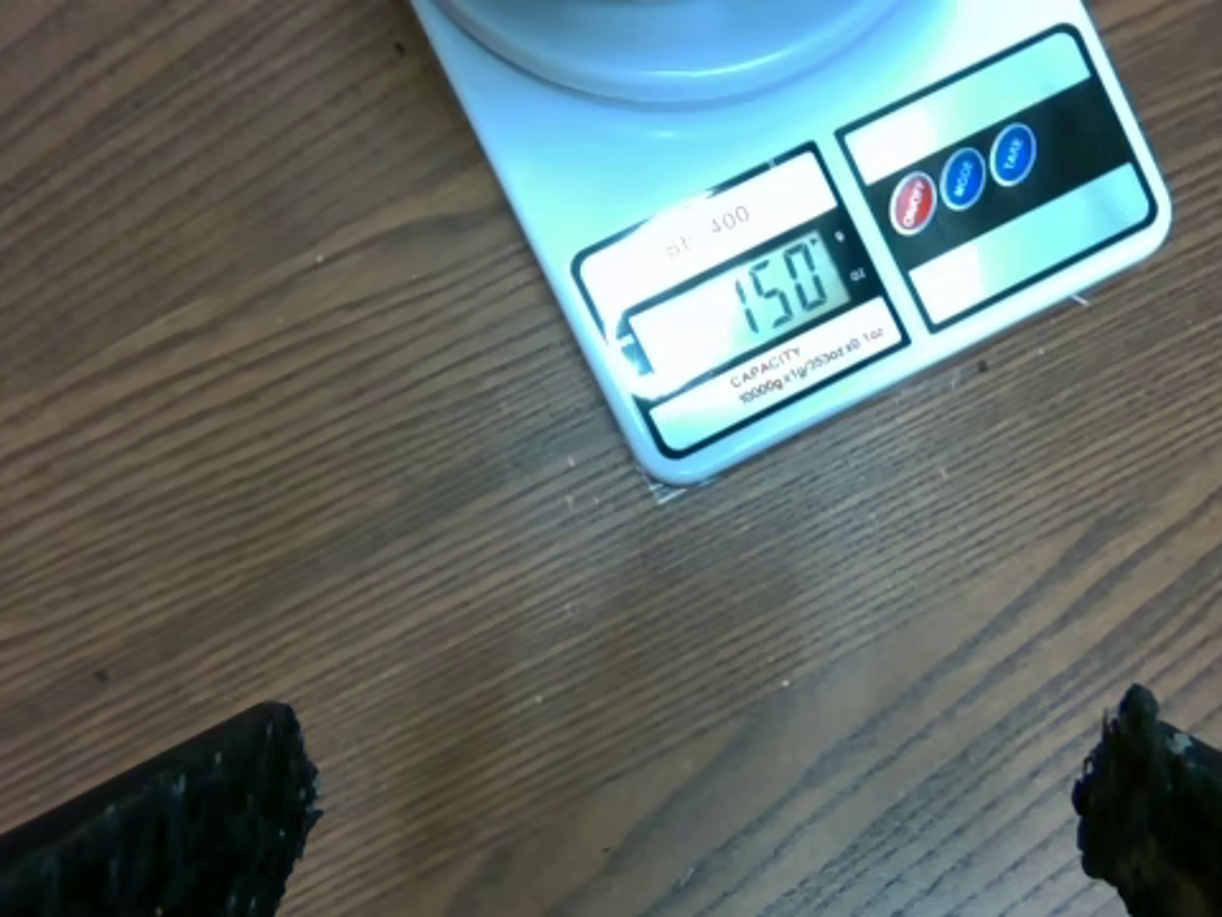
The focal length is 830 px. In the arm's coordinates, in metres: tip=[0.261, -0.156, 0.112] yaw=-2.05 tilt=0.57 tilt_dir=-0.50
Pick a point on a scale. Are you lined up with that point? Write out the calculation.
Scale: at (823, 179)
Where the gripper would land: (706, 644)
Offset right in the image ≈ 0.028 m
Offset up in the image ≈ 0.116 m
Image right, in the arm's axes = (cos(yaw), sin(yaw)) = (cos(-2.05), sin(-2.05)) = (-0.461, -0.887)
Image up, in the arm's axes = (-sin(yaw), cos(yaw)) = (0.887, -0.461)
Move = offset right · image right + offset up · image up = 0.028 · (-0.461, -0.887) + 0.116 · (0.887, -0.461) = (0.090, -0.078) m
Goal = tip + move = (0.261, -0.156) + (0.090, -0.078) = (0.351, -0.234) m
Length of the move = √(0.090² + (-0.078)²) = 0.119 m
Lined up (within 0.02 m)? 0.119 ≥ 0.02, so no
